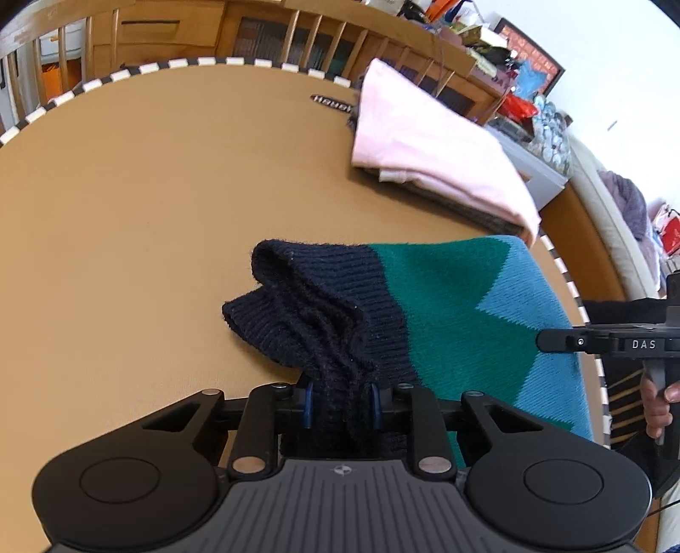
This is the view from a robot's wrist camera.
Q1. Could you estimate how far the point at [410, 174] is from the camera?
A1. around 29.3cm

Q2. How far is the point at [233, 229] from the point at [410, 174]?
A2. around 17.9cm

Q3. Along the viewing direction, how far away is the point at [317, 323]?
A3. around 14.5cm

